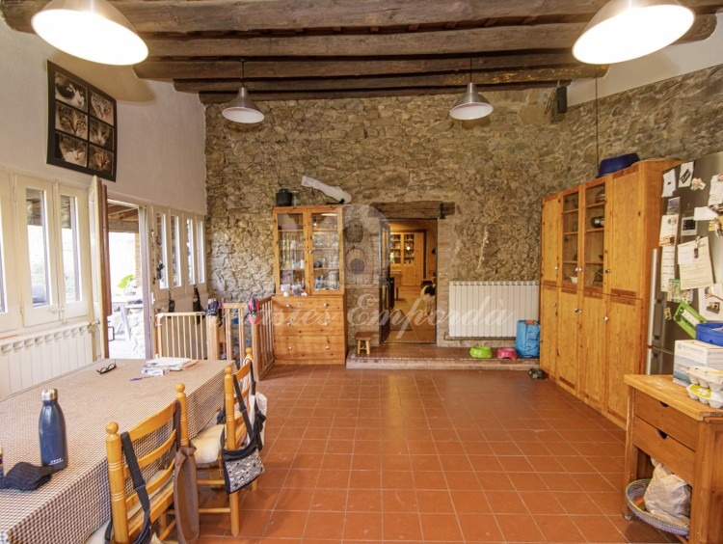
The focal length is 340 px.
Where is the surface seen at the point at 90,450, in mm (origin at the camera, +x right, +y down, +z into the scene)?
(-1107, 729, 1366)

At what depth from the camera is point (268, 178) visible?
17.3ft

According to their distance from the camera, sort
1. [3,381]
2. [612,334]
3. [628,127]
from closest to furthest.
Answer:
[3,381]
[612,334]
[628,127]

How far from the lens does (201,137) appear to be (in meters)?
5.24

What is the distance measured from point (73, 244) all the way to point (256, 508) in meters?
2.91

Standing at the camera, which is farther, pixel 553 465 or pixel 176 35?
pixel 176 35

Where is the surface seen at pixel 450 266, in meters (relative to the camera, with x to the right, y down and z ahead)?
(1.38, -0.08, 5.18)

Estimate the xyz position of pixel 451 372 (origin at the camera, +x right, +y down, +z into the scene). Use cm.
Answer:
(121, 136, 451)

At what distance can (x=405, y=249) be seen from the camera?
11797mm

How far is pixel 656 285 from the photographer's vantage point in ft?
8.89

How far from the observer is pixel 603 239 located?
334 centimetres

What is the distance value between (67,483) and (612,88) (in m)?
5.68

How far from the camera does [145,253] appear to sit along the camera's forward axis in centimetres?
406

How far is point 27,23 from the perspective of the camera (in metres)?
2.55

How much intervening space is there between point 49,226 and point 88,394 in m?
1.87

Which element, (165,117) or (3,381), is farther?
(165,117)

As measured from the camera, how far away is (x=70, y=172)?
9.99ft

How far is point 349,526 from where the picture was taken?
199 cm

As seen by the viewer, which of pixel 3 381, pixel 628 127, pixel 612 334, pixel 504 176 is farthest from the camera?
pixel 504 176

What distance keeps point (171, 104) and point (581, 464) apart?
5.91 metres

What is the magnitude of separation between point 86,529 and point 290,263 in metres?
3.97

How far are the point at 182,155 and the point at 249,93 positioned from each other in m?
1.30

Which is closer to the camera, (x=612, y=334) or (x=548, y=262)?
(x=612, y=334)
